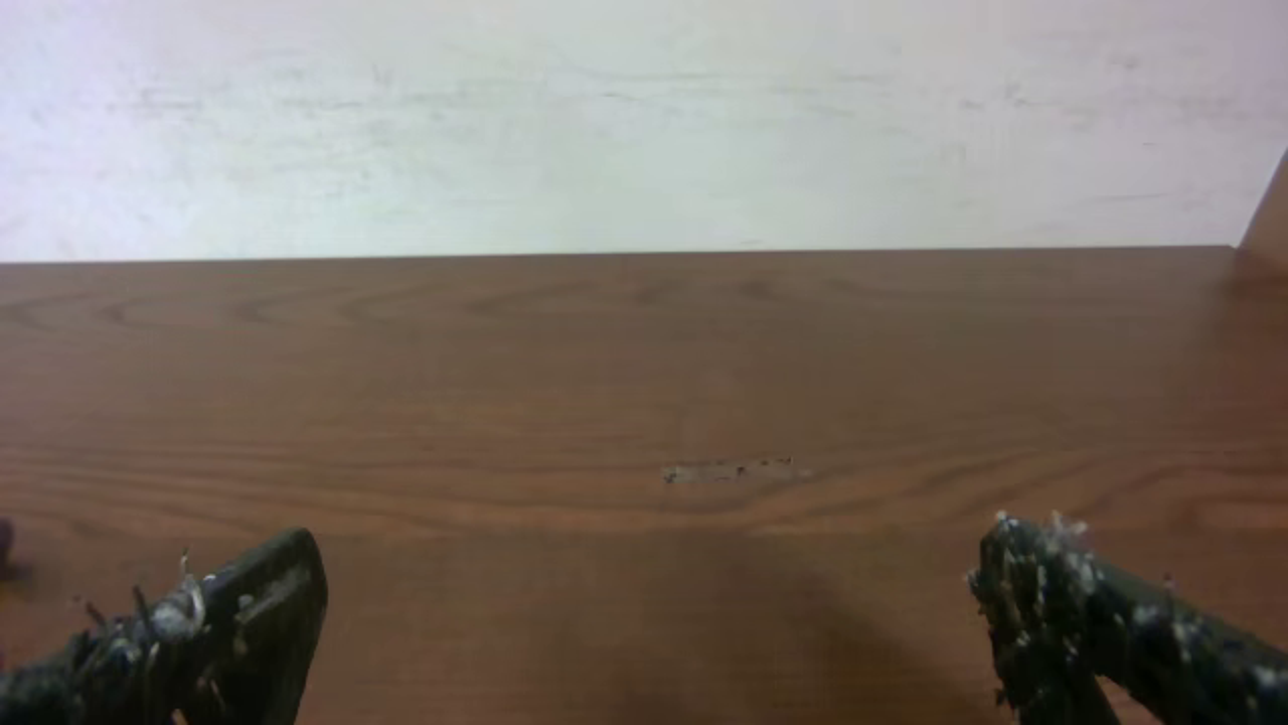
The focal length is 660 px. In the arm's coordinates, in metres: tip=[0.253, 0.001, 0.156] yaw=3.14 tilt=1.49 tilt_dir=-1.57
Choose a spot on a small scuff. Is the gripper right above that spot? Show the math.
Small scuff: pixel (735, 474)
Where the gripper would land: below the picture
Gap right in the picture ≈ 0.045 m
Gap up in the picture ≈ 0.212 m
Picture right, in the arm's axes = (cos(yaw), sin(yaw)) = (cos(3.14), sin(3.14)) = (-1.000, 0.002)
Picture up, in the arm's axes = (-sin(yaw), cos(yaw)) = (-0.002, -1.000)
Move = gap right × picture right + gap up × picture up = 0.045 × (-1.000, 0.002) + 0.212 × (-0.002, -1.000) = (-0.045, -0.212) m
Goal = tip + move = (0.253, 0.001) + (-0.045, -0.212) = (0.208, -0.211) m
Length of the move = √((-0.045)² + (-0.212)²) = 0.217 m
Lined up (within 0.02 m)? 0.217 ≥ 0.02, so no
